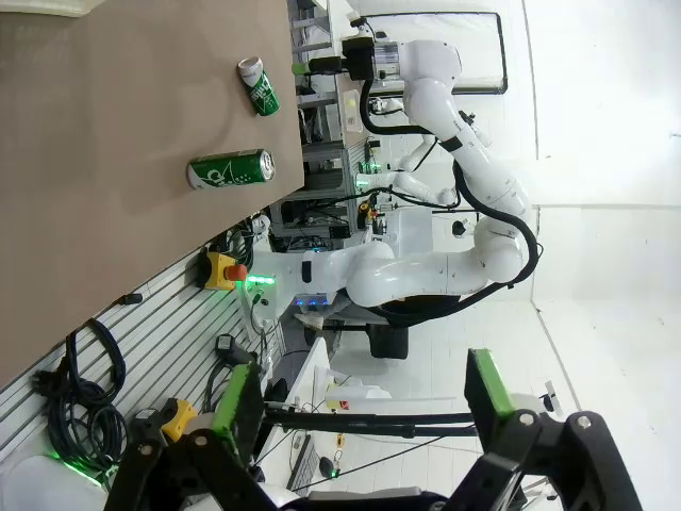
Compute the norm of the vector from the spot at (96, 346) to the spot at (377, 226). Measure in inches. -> roughly 103.1 in
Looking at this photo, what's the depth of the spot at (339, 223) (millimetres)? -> It's roughly 2993 mm from the lens.
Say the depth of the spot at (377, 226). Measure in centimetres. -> Depth: 301.7 cm.
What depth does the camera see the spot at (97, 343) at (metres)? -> Maybe 0.523 m.
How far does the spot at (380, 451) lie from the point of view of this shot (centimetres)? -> I'd say 241.4 cm.
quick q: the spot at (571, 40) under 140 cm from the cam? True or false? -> false
